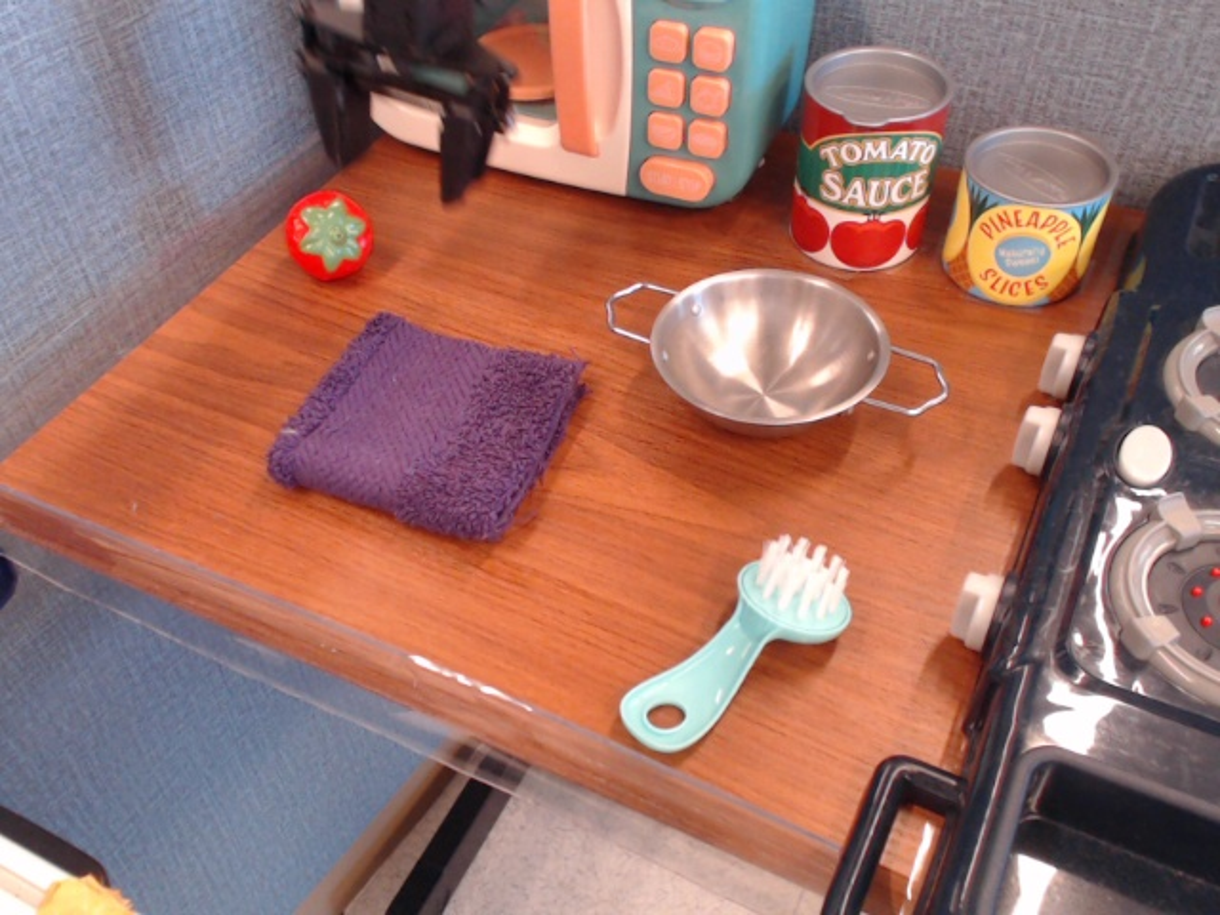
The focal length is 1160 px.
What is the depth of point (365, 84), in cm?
49.0
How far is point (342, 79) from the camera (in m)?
0.489
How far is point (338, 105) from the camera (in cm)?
49.4
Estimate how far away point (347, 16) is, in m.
0.482
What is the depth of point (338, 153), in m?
0.509
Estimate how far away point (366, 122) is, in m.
0.521
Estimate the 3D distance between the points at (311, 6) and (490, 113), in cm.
9.0
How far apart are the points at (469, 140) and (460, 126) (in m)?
0.007
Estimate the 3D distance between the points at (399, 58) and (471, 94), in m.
0.032
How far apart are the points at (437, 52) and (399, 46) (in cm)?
1.5
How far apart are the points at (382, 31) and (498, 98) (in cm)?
5.2
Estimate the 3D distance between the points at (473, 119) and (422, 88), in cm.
3.1
